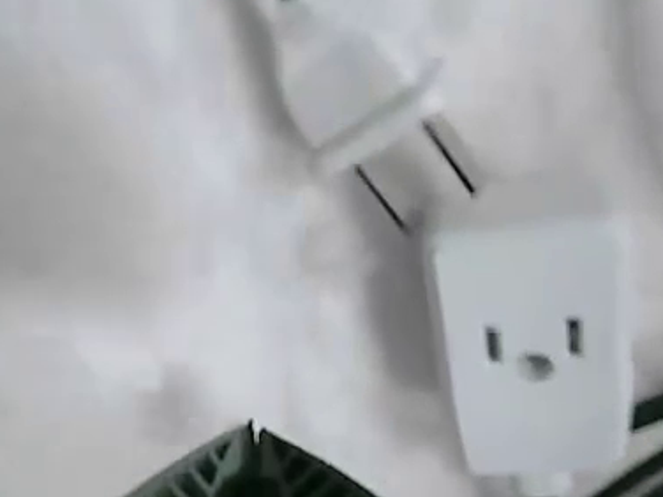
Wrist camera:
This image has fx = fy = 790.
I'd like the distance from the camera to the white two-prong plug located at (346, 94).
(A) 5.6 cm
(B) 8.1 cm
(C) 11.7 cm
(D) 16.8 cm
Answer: C
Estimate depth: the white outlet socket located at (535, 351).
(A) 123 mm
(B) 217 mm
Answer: A
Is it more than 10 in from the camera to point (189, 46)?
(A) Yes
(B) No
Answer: B
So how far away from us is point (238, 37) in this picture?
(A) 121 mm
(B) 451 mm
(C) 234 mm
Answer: A
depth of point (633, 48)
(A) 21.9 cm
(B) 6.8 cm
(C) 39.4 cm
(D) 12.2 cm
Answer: D
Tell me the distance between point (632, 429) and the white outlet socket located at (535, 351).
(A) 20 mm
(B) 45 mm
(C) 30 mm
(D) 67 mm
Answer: B
